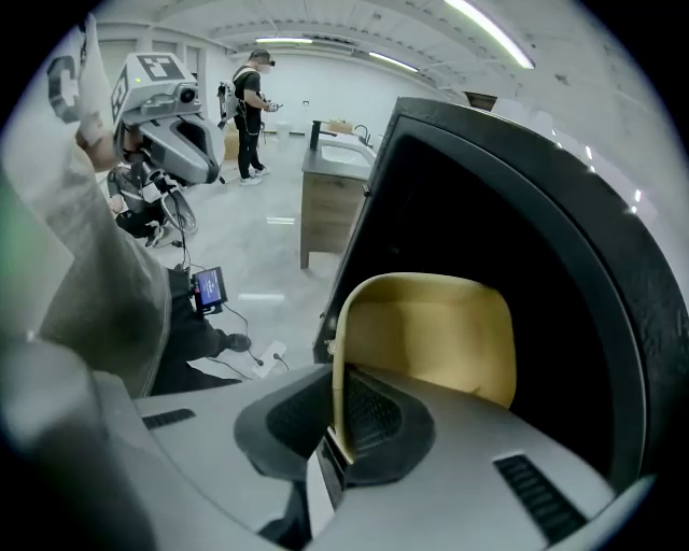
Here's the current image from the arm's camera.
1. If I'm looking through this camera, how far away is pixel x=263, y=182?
About 201 cm.
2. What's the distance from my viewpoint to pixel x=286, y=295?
About 119 cm.
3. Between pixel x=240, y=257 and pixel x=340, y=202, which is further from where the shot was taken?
Pixel x=240, y=257.
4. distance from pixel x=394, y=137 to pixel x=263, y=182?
About 258 cm.
